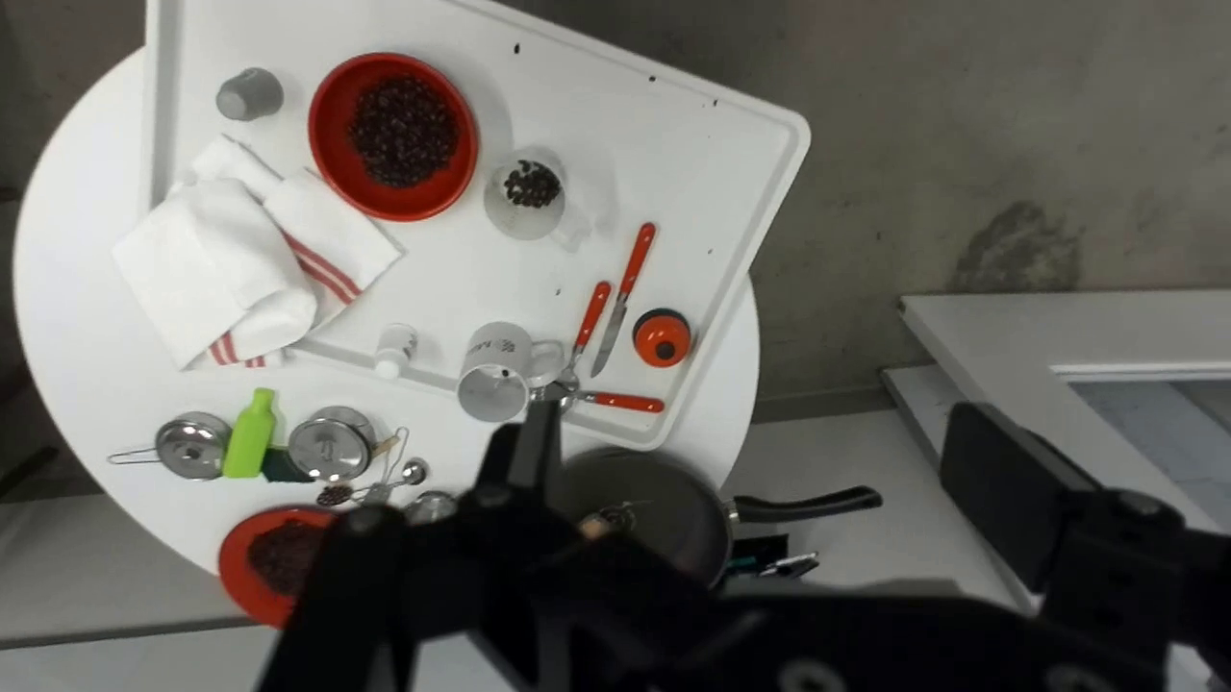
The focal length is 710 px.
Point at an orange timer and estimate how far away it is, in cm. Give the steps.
Pixel: (663, 338)
Edge pixels: (632, 338), (691, 338)
Size in the image = 691 - 632 = 59 px
Real size ~ 7.0 cm
Distance from the camera = focal length * real size / size in the image = 710 * 7.0 / 59 = 84.2 cm
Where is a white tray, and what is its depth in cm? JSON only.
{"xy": [663, 144], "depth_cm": 75.0}
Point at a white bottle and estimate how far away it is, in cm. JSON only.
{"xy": [396, 350], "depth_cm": 81.3}
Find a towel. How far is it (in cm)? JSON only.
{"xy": [221, 259], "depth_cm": 71.7}
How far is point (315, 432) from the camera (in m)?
0.874
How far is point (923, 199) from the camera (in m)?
1.593
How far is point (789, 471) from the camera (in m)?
1.529
